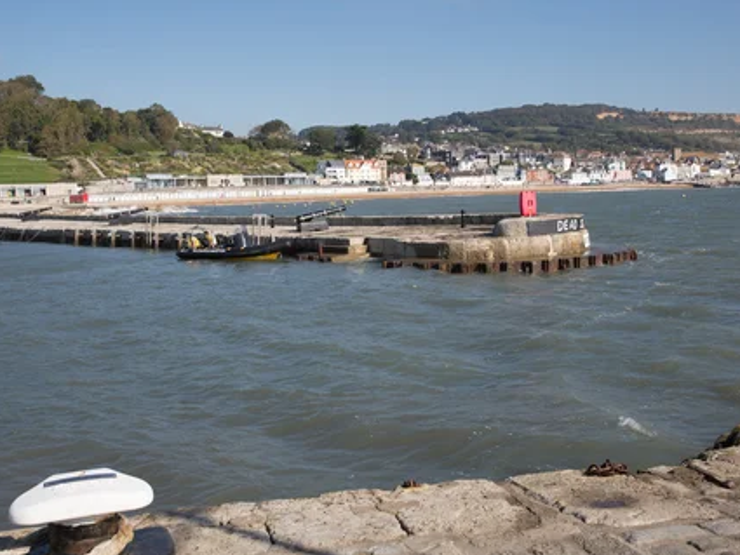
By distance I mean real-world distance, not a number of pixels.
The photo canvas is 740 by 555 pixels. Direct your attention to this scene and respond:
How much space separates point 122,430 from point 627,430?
643 cm

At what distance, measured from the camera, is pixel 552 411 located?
36.1ft

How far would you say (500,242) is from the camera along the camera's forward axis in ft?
94.7

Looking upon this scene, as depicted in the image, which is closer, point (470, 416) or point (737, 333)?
point (470, 416)

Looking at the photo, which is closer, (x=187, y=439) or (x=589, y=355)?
(x=187, y=439)

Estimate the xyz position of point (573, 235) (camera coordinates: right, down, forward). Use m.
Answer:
(7.62, -1.56, 30.46)

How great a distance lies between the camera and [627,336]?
1650cm

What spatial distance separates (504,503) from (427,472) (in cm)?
354

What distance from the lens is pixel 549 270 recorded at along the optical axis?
28320 mm

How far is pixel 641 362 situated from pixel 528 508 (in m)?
9.44

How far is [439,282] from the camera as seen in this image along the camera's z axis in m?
25.6

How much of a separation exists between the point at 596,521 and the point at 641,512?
13.5 inches

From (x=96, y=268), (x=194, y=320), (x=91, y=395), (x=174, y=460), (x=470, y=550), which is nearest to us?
(x=470, y=550)

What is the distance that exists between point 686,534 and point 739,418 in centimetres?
654

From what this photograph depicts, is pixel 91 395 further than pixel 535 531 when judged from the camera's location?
Yes

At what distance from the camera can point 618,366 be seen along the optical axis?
13.9 meters

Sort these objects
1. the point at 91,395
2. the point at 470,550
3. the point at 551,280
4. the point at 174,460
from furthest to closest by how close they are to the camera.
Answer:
the point at 551,280 → the point at 91,395 → the point at 174,460 → the point at 470,550

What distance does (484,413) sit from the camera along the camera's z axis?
10943mm

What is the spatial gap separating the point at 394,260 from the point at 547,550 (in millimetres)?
26545

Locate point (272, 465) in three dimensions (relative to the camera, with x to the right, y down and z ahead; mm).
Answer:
(-1094, 2113, 9254)

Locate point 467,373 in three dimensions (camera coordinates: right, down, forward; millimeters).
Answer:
(1587, 1556, 13313)

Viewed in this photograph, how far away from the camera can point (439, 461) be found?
9254mm

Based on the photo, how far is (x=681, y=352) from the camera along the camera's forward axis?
14839 millimetres
